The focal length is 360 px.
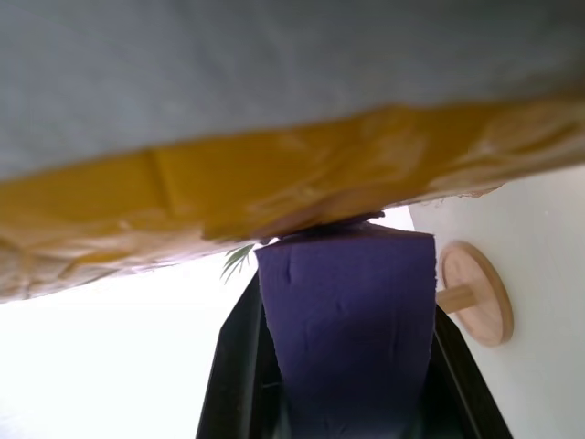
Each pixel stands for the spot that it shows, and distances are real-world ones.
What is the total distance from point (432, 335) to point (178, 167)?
0.177 ft

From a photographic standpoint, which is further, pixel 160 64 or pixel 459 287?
pixel 459 287

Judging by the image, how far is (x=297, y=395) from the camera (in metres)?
0.06

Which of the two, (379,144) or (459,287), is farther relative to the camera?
(459,287)

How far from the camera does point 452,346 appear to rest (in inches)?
2.62

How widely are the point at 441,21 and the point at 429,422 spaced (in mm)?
64

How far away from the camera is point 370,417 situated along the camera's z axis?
0.07 m

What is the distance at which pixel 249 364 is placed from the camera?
0.208ft

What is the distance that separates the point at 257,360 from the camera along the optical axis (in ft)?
0.21

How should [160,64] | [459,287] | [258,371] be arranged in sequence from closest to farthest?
[160,64]
[258,371]
[459,287]

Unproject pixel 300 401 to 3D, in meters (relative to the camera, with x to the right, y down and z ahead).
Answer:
(0.002, 0.032, 0.065)

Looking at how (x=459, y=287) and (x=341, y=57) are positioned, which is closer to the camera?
(x=341, y=57)

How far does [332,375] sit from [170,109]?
0.165ft

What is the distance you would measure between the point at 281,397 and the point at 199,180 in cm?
4.1

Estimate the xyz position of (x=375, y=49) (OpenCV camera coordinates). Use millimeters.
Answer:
(10, -21, 44)

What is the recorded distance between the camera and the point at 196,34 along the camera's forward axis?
4.1 cm

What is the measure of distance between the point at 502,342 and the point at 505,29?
41.0 cm

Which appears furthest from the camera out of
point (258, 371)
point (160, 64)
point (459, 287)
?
point (459, 287)

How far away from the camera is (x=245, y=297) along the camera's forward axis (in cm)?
7.4

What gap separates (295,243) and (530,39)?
0.136 ft

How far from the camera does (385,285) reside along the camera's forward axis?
0.195 ft

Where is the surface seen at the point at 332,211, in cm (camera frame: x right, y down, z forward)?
(0.7, -0.2, 6.1)

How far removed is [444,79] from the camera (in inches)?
1.84
